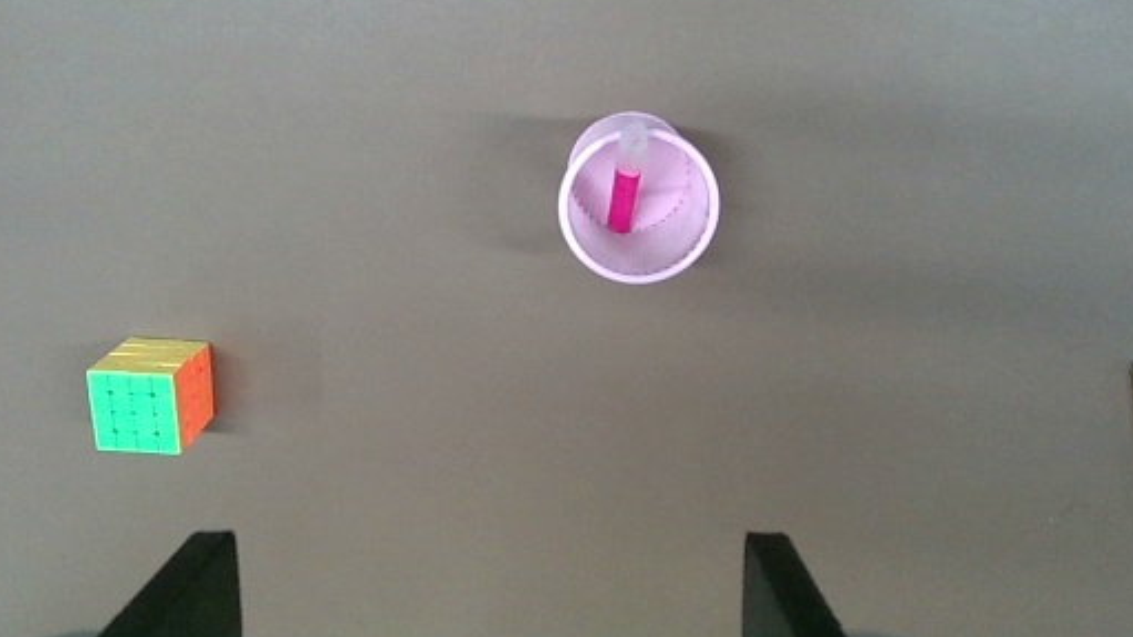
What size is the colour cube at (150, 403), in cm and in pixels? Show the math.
Real span ≈ 8.2 cm
Edges: (150, 338), (150, 451)
Apparent span = 451 − 338 = 113 px
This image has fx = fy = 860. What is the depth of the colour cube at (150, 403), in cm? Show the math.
Depth = focal length × real span / apparent span = 860 × 8.2 / 113 = 62.4 cm
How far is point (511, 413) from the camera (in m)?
0.630
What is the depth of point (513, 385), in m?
0.624
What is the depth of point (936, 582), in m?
0.661
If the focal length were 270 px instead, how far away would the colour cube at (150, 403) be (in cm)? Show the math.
Depth = focal length × real span / apparent span = 270 × 8.2 / 113 = 19.6 cm
